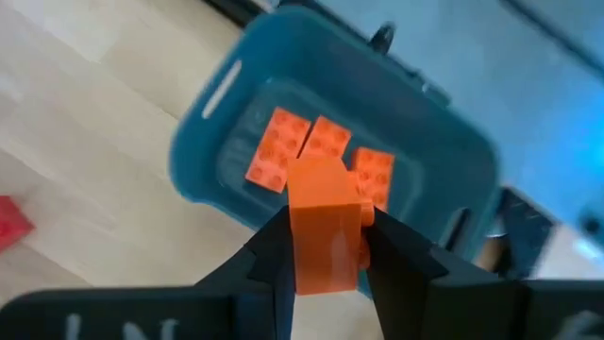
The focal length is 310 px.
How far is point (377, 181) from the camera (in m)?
0.272
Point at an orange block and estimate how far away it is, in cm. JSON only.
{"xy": [323, 227], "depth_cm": 8.6}
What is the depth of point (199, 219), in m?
0.260
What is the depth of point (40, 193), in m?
0.239
